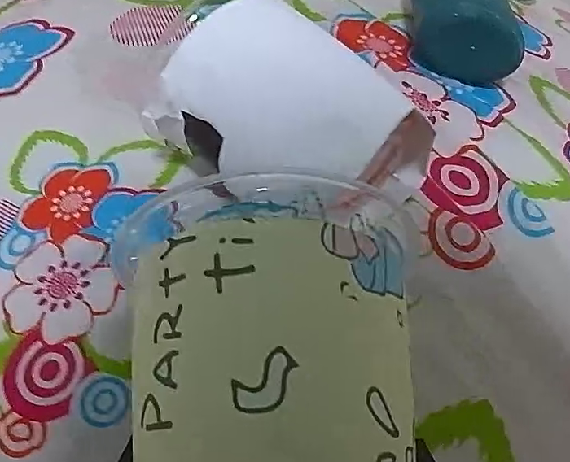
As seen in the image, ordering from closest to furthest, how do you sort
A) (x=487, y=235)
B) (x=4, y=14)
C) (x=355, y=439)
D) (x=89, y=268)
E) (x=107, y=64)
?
1. (x=355, y=439)
2. (x=89, y=268)
3. (x=487, y=235)
4. (x=107, y=64)
5. (x=4, y=14)

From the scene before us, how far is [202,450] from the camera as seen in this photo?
76 mm

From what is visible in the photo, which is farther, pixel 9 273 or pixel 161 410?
pixel 9 273

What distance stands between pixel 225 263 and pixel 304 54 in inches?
3.37

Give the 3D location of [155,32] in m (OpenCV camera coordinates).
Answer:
(-0.074, -0.119, 0.273)

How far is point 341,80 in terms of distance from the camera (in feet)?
0.471

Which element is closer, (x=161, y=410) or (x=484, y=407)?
(x=161, y=410)

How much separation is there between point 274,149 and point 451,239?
90 mm

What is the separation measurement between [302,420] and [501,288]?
0.135m

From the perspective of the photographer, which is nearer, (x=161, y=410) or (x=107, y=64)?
(x=161, y=410)

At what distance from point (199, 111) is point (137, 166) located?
0.056m

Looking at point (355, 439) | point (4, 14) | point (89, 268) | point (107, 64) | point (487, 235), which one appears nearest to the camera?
point (355, 439)

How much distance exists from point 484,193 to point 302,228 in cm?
15.3

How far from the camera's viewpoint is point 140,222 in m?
0.176

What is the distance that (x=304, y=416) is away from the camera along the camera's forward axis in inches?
3.05

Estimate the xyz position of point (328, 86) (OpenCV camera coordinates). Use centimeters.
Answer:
(1.3, -4.3, 14.3)

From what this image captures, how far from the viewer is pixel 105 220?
17.9 cm

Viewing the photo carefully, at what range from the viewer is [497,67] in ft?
0.879

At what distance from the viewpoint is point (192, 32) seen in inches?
6.00

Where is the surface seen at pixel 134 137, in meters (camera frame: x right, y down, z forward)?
(-0.065, -0.042, 0.210)

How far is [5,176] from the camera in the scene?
0.188 meters

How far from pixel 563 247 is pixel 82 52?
26.6cm

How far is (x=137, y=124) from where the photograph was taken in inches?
8.52
